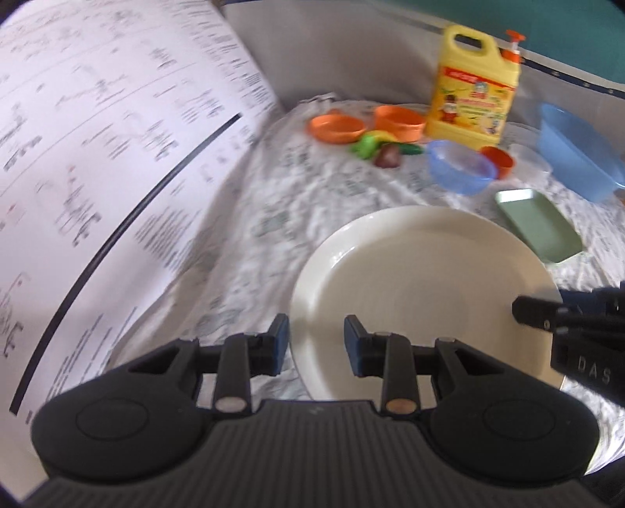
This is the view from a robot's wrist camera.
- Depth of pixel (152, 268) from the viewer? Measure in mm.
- Maybe 282 mm.
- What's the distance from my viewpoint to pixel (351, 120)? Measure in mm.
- Maybe 480 mm.
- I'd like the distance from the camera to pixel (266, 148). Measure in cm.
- The depth is 45.5 cm.
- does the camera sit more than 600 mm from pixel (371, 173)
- No.
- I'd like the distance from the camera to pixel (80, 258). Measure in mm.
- About 219 mm.
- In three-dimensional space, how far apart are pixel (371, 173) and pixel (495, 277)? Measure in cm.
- 25.8 cm or so.
